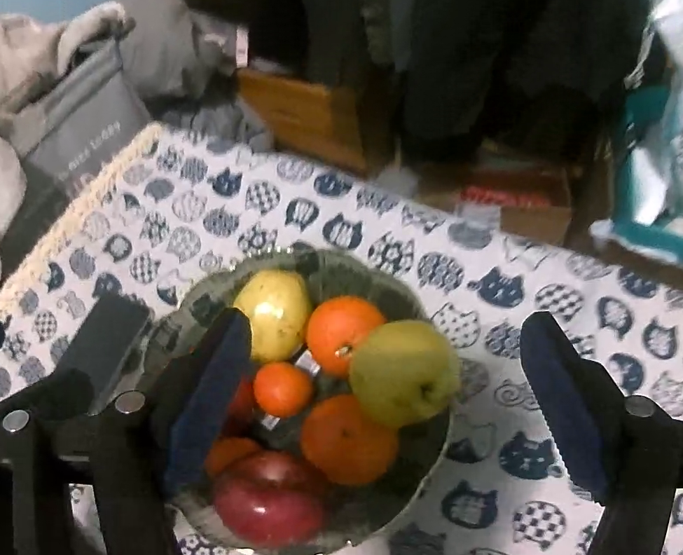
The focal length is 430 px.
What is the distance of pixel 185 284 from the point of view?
42.2 centimetres

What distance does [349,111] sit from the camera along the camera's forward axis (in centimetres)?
77.2

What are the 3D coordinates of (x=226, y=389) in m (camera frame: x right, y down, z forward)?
(-0.028, 0.028, 0.102)

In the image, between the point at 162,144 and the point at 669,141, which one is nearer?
the point at 669,141

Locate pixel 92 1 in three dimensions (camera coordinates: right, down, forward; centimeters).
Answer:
(-70.0, -69.0, 84.3)

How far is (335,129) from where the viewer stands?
2.742 feet

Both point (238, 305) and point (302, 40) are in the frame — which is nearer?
point (238, 305)

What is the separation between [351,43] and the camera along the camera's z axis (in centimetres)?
53.5

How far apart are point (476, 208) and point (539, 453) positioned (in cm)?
52.1

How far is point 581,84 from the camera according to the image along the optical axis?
17.47 inches

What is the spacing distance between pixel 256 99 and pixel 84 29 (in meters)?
0.44

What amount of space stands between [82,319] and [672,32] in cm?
67.9

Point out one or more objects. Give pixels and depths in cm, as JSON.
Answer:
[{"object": "green pear", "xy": [406, 370], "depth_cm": 24.2}, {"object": "yellow fruit", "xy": [272, 313], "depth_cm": 32.6}, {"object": "black phone-like slab", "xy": [105, 350], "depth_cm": 37.9}, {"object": "dark patterned bowl", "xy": [422, 460], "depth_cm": 26.5}]

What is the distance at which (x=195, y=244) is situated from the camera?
1.452ft

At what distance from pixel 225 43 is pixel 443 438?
845 millimetres

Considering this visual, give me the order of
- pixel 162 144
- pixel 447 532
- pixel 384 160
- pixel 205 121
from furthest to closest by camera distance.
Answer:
1. pixel 384 160
2. pixel 205 121
3. pixel 162 144
4. pixel 447 532

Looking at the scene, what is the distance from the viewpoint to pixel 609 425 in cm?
6.9

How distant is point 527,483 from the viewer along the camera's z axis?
0.838 feet
